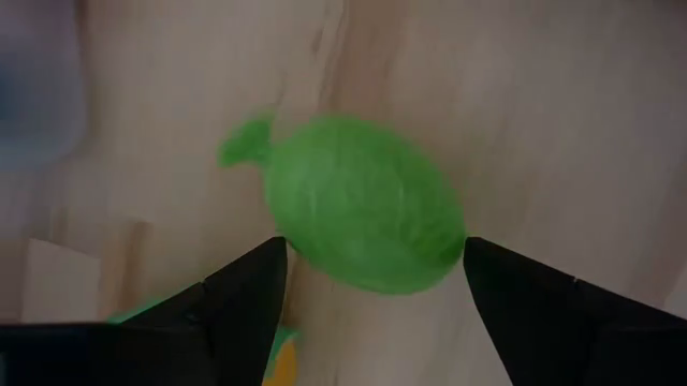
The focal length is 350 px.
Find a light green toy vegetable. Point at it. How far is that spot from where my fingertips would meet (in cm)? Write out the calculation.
Where the fingertips would meet: at (378, 257), depth ~ 11.0 cm
Light green toy vegetable: at (366, 209), depth ~ 10.2 cm
Forward = object depth - fingertip depth = 10.2 - 11.0 = -0.8 cm
Right of the fingertips ~ -0.4 cm
Down from the fingertips ~ -1.5 cm
Distance = sqrt(forward**2 + right**2 + down**2) = sqrt((-0.8)**2 + (-0.4)**2 + (-1.5)**2) = 1.7 cm
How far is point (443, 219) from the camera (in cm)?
10.5
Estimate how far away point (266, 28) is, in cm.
13.4
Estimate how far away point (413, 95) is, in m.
0.131
